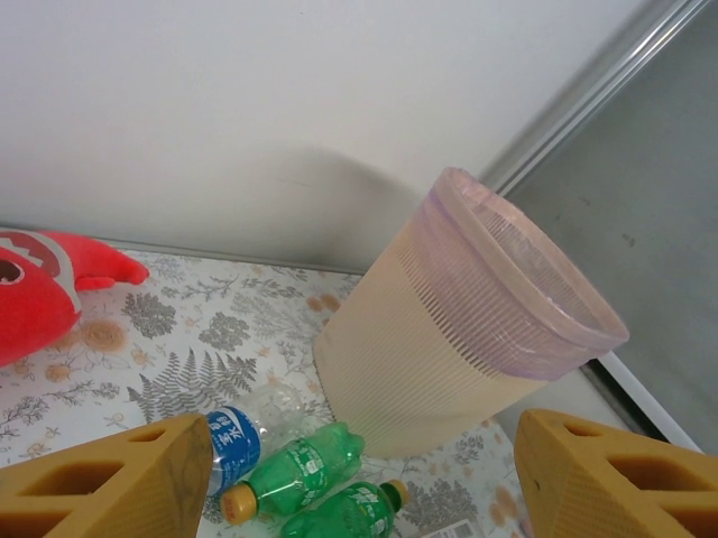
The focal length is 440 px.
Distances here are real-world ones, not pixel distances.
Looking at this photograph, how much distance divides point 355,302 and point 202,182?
26.0 centimetres

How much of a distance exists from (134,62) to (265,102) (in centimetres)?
15.3

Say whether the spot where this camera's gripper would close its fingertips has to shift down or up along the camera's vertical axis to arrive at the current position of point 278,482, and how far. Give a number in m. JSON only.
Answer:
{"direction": "down", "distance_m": 0.156}

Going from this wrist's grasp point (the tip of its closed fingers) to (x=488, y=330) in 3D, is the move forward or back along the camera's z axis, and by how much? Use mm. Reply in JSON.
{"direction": "forward", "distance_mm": 325}

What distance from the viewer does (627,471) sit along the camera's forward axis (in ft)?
0.232

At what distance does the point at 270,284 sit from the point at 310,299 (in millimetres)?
70

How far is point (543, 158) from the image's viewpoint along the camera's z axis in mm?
852

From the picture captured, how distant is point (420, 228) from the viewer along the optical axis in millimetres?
488

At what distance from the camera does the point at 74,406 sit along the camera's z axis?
0.378 metres

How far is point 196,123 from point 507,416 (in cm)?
80.0

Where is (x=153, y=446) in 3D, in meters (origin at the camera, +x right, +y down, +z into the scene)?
(-0.035, 0.031, 0.075)

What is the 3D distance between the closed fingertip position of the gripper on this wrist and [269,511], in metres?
0.357

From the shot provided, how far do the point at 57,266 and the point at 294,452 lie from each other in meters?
0.264

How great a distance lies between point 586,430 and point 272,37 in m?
0.512

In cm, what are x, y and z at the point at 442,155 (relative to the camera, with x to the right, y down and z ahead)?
(15.9, -20.5, 79.3)

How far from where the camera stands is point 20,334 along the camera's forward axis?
319 millimetres

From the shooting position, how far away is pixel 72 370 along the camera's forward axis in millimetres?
398

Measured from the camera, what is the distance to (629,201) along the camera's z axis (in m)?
0.781

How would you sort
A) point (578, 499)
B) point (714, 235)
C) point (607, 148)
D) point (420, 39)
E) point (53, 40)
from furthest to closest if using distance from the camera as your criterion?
point (607, 148), point (714, 235), point (420, 39), point (53, 40), point (578, 499)

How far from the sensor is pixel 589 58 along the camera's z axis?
781 millimetres

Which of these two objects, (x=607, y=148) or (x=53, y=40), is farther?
(x=607, y=148)

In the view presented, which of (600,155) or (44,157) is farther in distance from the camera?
(600,155)

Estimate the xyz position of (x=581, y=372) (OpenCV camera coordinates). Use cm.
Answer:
(43.0, 19.6, 82.9)

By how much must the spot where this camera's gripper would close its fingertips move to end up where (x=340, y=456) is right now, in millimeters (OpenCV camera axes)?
(-16, 155, 351)

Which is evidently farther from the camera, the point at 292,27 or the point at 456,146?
the point at 456,146

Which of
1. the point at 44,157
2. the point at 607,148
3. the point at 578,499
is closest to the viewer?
the point at 578,499

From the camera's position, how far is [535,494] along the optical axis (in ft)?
0.278
